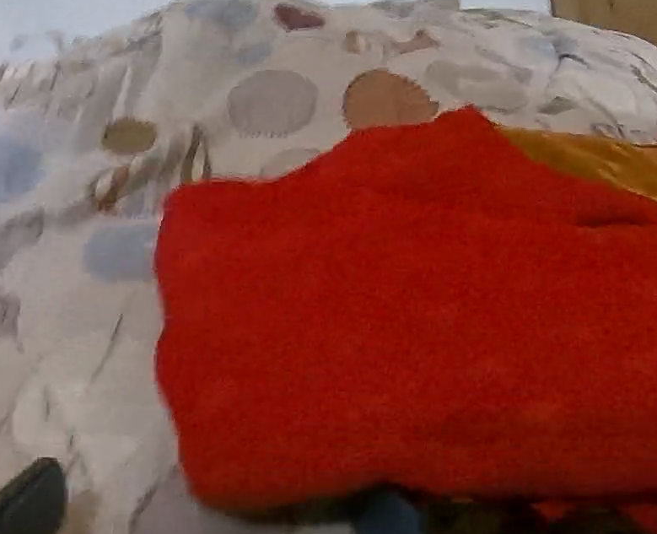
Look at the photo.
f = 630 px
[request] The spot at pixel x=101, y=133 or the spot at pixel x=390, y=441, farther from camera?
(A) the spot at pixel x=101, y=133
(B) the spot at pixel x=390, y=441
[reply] (A)
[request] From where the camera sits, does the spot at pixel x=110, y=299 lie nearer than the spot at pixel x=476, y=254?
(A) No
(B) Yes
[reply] (A)
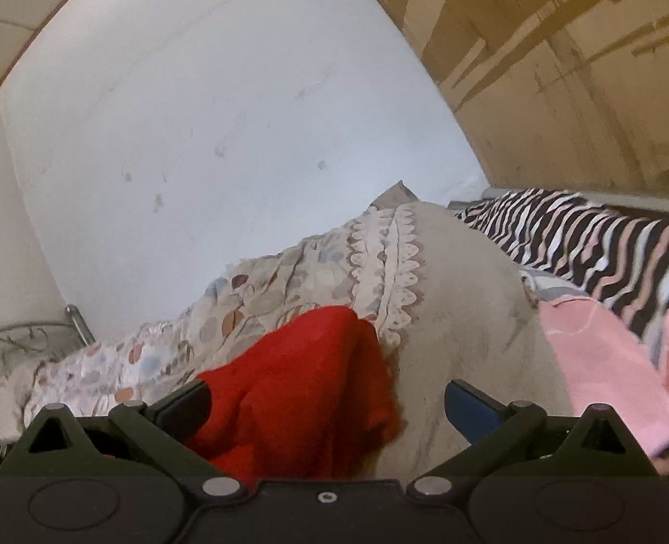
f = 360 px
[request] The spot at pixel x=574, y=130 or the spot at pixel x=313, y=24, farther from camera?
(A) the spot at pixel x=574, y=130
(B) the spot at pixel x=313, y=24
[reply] (B)
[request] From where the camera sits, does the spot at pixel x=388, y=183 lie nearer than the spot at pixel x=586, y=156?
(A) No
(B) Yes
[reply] (A)
